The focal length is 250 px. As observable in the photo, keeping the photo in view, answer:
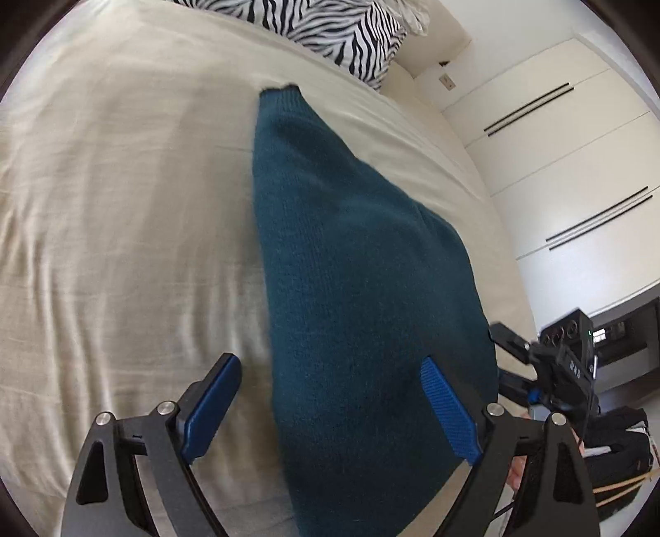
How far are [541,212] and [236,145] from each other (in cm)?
168.0

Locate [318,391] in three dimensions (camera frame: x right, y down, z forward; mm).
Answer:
(-5, 45, 101)

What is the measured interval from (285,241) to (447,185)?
1.250 ft

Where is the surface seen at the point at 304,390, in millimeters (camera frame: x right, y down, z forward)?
(-11, 45, 102)

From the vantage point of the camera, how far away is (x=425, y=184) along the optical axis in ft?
1.021

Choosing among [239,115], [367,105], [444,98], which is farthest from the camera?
[444,98]

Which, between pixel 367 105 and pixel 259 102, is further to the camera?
pixel 367 105

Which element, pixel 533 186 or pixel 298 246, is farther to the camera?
pixel 533 186

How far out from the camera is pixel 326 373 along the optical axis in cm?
10.4

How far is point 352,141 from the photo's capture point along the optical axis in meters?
0.231

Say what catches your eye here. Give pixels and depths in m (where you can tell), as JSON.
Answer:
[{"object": "zebra pillow", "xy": [334, 31]}, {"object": "teal sweater", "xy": [350, 264], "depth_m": 0.124}, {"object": "cream bedsheet", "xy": [124, 206], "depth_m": 0.090}]

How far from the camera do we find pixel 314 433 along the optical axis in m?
0.095

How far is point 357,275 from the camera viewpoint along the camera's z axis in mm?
124

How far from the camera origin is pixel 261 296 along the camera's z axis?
12.3cm

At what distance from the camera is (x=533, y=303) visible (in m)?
1.138

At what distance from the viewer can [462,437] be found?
0.061 metres

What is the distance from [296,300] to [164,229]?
0.244 ft

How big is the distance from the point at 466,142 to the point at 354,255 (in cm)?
201.1
